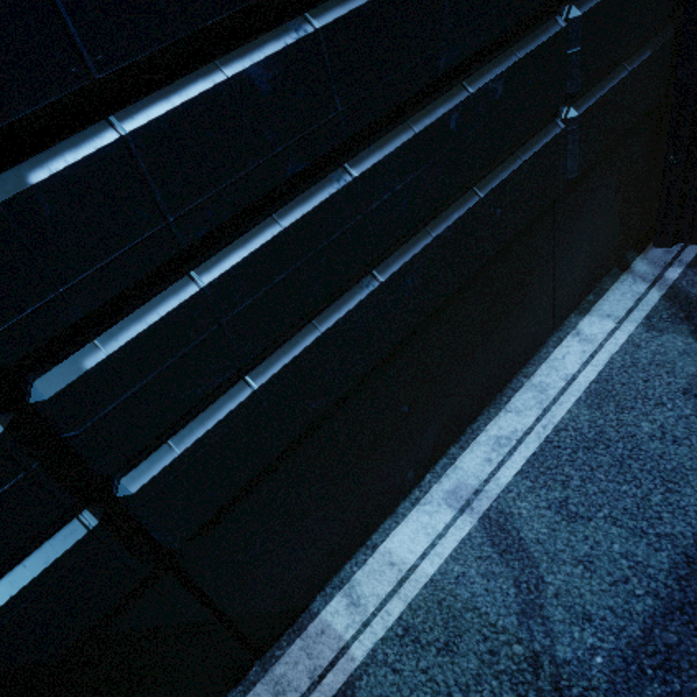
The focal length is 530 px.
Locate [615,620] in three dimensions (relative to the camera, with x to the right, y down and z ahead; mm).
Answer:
(2482, 2553, 4806)

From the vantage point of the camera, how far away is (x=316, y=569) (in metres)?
5.51

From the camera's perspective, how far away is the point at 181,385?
11.5 ft

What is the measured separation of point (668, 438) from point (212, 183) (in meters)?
5.75

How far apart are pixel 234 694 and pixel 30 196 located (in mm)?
4996

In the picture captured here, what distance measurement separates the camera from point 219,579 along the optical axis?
177 inches

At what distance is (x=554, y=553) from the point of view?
17.9 feet

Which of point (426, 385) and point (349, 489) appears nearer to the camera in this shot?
point (349, 489)

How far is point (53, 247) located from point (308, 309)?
1884mm

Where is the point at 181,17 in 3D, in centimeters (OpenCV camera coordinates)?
(-90, -173, 298)

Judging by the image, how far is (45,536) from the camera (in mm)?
3184

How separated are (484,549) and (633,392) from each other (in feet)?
9.64

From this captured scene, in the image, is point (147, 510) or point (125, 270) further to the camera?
point (147, 510)

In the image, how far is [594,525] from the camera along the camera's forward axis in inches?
221

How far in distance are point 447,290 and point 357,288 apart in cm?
124

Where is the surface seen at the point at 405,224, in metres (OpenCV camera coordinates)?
(0.46, -1.03, 4.71)

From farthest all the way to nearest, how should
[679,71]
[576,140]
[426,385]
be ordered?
[679,71] > [576,140] > [426,385]

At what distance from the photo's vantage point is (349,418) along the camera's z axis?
5.21m

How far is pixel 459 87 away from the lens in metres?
4.85

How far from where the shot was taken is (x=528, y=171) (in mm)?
5881

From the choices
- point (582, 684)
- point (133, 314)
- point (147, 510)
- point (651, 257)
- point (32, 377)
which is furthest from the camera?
point (651, 257)

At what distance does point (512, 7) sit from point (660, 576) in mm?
5292

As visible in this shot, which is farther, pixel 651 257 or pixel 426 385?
pixel 651 257
